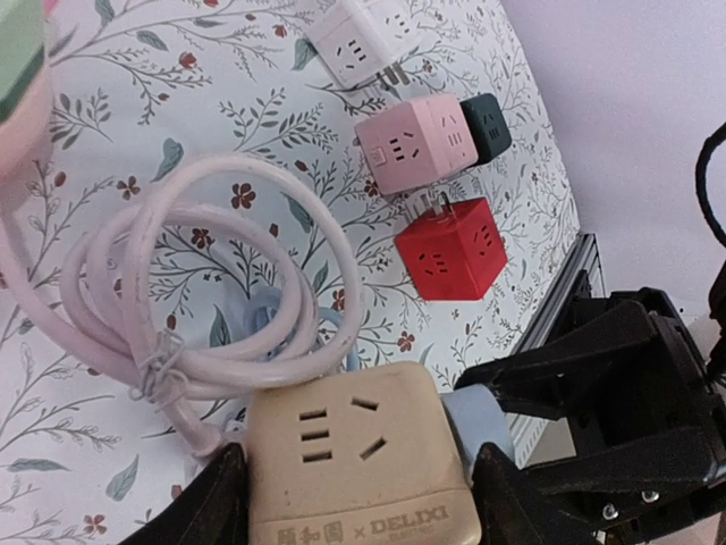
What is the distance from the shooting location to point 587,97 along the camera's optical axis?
20.99 inches

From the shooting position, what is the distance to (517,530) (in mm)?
64

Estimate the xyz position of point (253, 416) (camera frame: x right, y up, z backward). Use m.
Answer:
(-0.029, -0.041, -0.100)

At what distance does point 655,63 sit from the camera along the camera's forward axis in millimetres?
424

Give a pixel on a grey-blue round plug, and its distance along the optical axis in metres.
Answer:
(479, 421), 0.102 metres

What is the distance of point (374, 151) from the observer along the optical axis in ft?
0.90

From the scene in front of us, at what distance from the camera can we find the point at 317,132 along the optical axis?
0.26m

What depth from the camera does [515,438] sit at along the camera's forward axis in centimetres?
42.0

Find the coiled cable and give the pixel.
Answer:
(226, 283)

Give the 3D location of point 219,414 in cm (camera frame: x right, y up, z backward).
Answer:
(-8.1, -8.5, -20.3)

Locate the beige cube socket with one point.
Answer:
(356, 467)

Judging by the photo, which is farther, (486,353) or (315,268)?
(486,353)

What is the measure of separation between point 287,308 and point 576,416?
0.444 ft

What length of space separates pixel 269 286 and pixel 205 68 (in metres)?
0.14

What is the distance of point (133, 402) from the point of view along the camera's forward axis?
0.565 ft

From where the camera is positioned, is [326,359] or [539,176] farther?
[539,176]

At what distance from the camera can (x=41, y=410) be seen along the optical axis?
13.9cm

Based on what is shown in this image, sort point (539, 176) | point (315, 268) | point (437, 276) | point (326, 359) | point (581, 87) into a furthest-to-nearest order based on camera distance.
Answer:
point (581, 87) → point (539, 176) → point (437, 276) → point (315, 268) → point (326, 359)

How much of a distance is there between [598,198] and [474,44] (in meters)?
0.40

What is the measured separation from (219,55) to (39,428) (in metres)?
0.24
